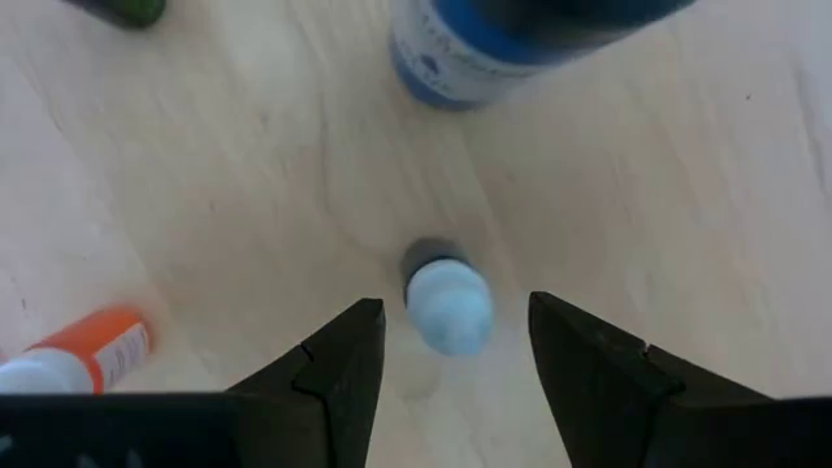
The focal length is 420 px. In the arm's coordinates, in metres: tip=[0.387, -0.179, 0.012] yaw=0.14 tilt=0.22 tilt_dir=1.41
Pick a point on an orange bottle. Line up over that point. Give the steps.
Orange bottle: pixel (72, 358)
Spot straight below the gripper: (455, 306)
Error right in the image: about -0.091 m
Error up in the image: about -0.008 m
Image right, in the arm's axes = (cos(yaw), sin(yaw)) = (cos(0.14), sin(0.14)) = (0.990, 0.140)
Image up, in the arm's axes = (-sin(yaw), cos(yaw)) = (-0.140, 0.990)
Move = error right * image right + error up * image up = -0.091 * (0.990, 0.140) + (-0.008) * (-0.140, 0.990) = (-0.089, -0.021) m
Goal = tip + move = (0.387, -0.179) + (-0.089, -0.021) = (0.298, -0.200) m
Length of the move = sqrt((-0.089)^2 + (-0.021)^2) = 0.091 m
Lined up to begin with (within 0.02 m)? 0.091 >= 0.02, so no
